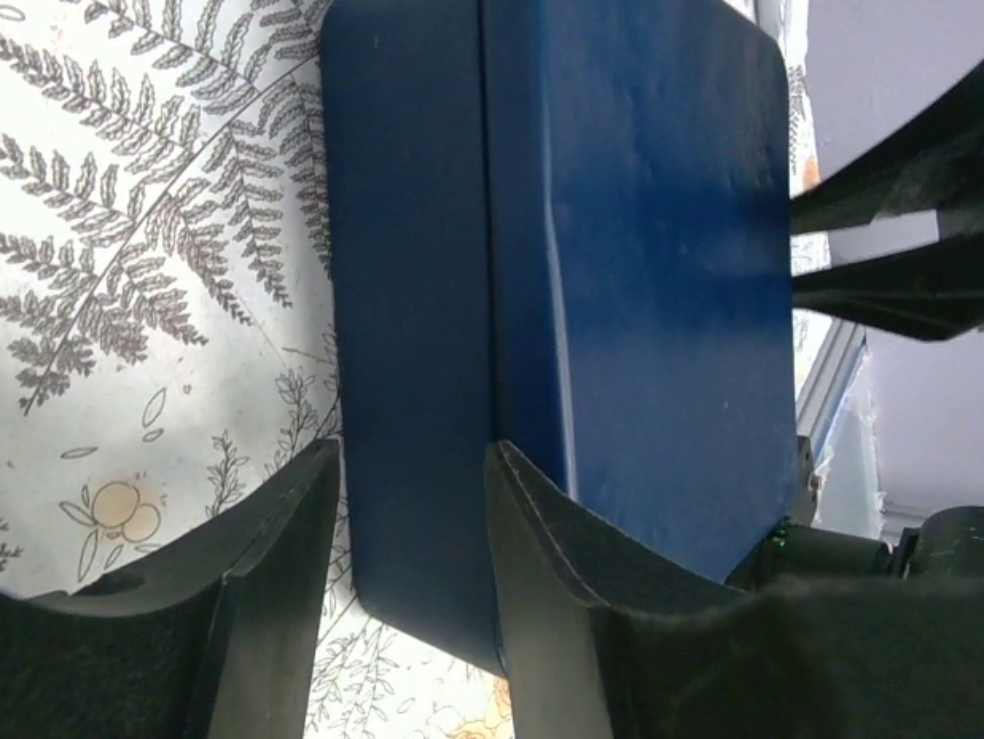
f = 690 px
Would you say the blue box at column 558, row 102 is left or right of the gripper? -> My answer: right.
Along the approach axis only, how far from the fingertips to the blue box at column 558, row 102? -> I'd say 2.1 inches.
